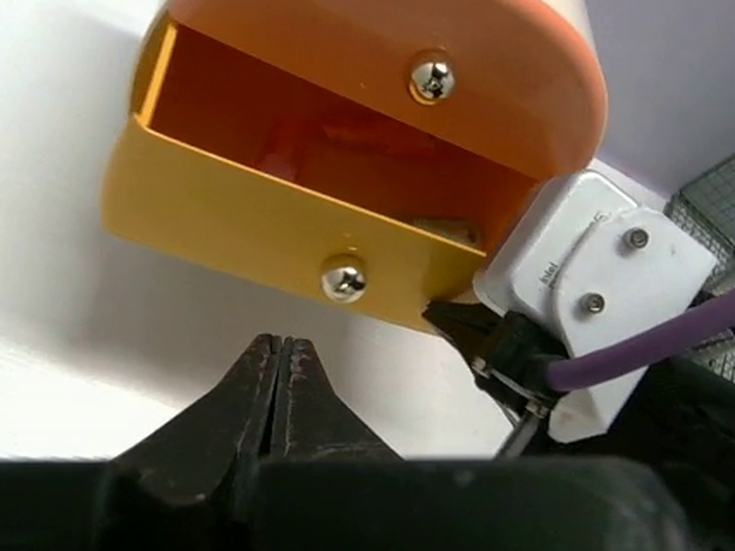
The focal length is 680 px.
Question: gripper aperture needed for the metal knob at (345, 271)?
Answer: 2.0 centimeters.

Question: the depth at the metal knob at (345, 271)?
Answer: 30.1 centimeters.

